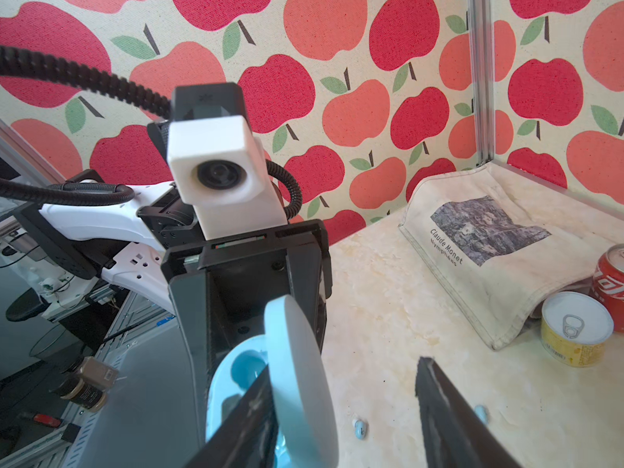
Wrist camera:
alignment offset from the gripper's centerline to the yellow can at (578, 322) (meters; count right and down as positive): 0.309, 0.179
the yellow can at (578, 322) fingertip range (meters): 0.410
